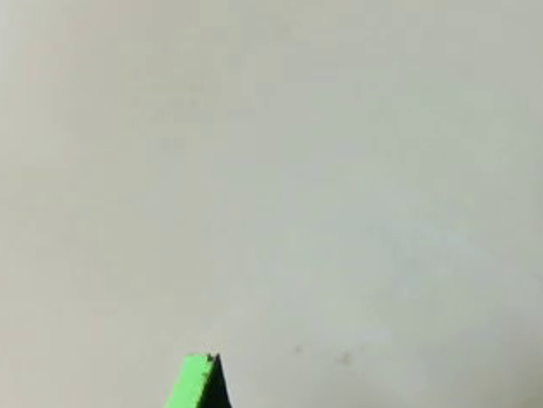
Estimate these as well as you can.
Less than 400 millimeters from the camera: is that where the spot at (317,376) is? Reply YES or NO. YES
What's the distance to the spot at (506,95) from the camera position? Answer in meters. Roughly 0.321 meters from the viewpoint.
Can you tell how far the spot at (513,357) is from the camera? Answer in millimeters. About 292 millimeters.
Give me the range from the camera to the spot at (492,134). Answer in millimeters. Looks like 319 millimeters.
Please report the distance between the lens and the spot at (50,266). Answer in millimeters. It's about 373 millimeters away.
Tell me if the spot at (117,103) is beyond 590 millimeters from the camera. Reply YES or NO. NO
